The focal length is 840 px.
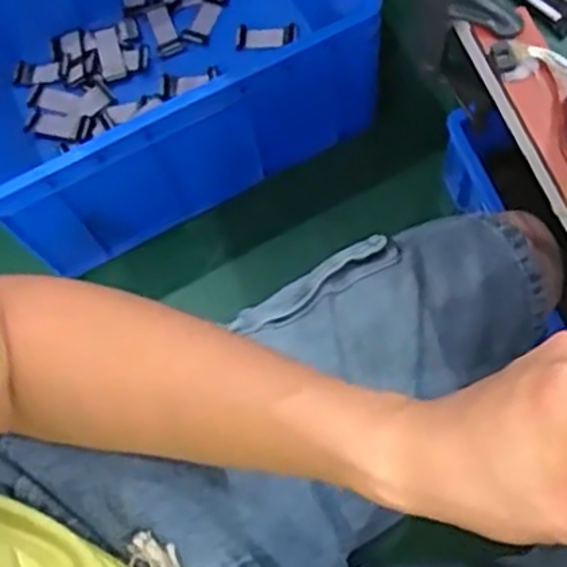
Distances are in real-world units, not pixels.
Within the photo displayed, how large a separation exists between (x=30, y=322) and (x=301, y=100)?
0.741 m

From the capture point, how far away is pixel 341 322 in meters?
0.579

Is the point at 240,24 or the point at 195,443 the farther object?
the point at 240,24

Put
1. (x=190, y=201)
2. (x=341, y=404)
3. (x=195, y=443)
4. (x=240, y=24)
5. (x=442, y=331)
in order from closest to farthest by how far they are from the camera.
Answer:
(x=341, y=404)
(x=195, y=443)
(x=442, y=331)
(x=190, y=201)
(x=240, y=24)

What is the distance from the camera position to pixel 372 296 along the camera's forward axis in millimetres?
599

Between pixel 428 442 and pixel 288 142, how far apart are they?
0.898 meters

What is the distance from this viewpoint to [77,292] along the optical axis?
440 mm

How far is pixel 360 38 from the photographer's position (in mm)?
1023

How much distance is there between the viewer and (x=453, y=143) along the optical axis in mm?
1132

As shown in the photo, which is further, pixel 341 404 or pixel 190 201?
pixel 190 201

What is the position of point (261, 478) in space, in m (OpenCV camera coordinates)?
(-0.012, 0.116, 0.523)

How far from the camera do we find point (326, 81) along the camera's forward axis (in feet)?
3.587

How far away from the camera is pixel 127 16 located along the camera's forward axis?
1.368 m

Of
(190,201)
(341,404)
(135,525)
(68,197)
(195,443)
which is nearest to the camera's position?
(341,404)

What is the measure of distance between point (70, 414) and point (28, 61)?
104.7cm

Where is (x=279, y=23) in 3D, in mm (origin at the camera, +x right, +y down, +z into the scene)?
(-7, -426, 1354)

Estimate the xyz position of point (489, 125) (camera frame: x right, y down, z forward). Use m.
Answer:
(0.303, -0.231, 1.207)

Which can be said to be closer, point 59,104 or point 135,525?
point 135,525

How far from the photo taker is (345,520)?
58.1 centimetres

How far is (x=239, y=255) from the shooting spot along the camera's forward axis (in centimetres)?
125.1

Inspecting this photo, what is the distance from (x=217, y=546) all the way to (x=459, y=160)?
80.6 cm

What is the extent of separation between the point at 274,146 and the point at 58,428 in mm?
802

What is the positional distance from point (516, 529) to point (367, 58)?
84.4cm
